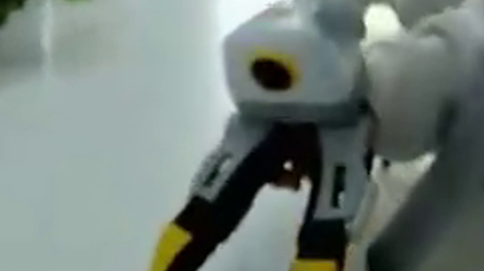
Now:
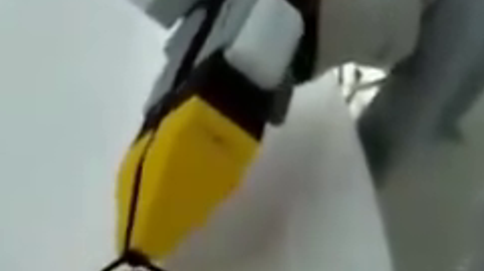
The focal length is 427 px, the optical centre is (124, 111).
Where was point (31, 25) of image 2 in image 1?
[95, 145]
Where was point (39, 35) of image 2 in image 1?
[103, 158]
